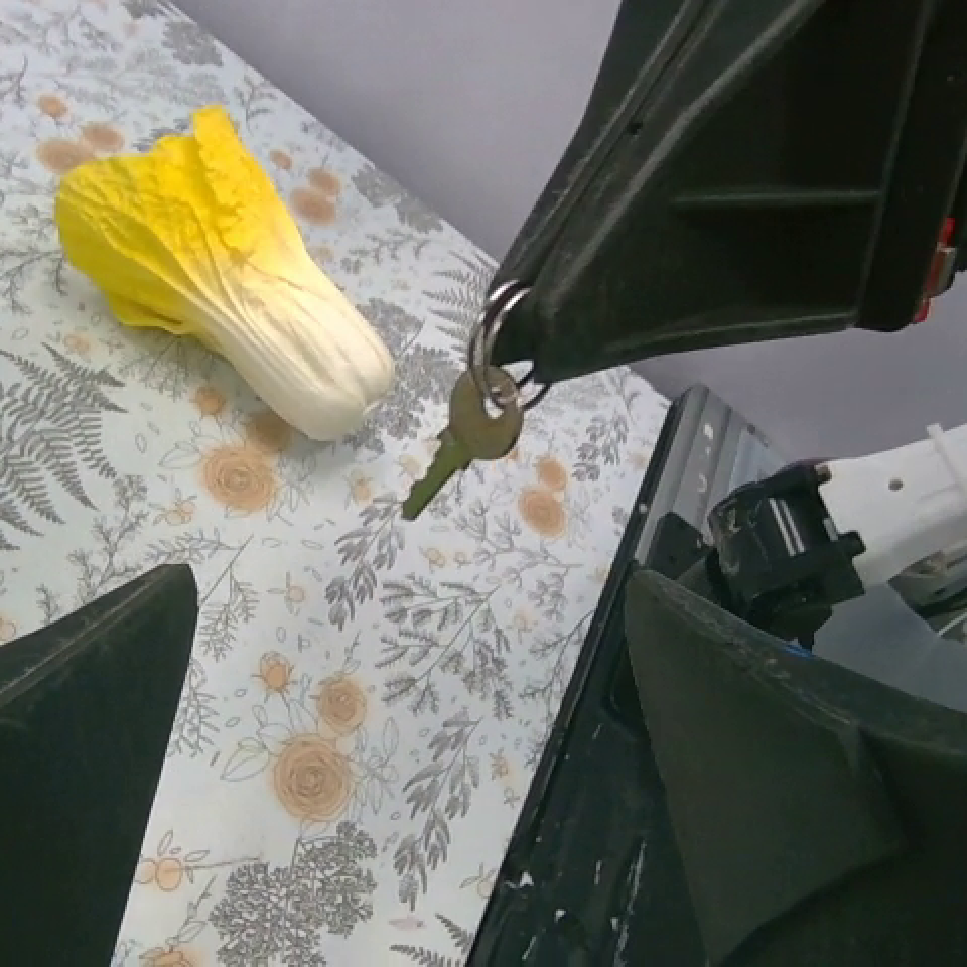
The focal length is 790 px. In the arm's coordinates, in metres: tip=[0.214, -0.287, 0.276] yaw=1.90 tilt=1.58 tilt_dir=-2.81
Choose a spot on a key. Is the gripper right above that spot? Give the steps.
Key: at (478, 434)
Spot straight below the gripper: (408, 586)
Gap right in the picture ≈ -0.008 m, after correcting for the viewing angle (in raw pixels, the point is right of the landing spot)
Gap up in the picture ≈ 0.002 m
Picture right, in the arm's axes = (cos(yaw), sin(yaw)) = (cos(1.90), sin(1.90)) = (-0.323, 0.946)
Picture up, in the arm's axes = (-sin(yaw), cos(yaw)) = (-0.946, -0.323)
Move = gap right × picture right + gap up × picture up = -0.008 × (-0.323, 0.946) + 0.002 × (-0.946, -0.323) = (0.001, -0.008) m
Goal = tip + move = (0.214, -0.287) + (0.001, -0.008) = (0.215, -0.295) m
Distance to move = √(0.001² + (-0.008)²) = 0.008 m
Lined up (within 0.02 m)? 0.008 < 0.02, so yes
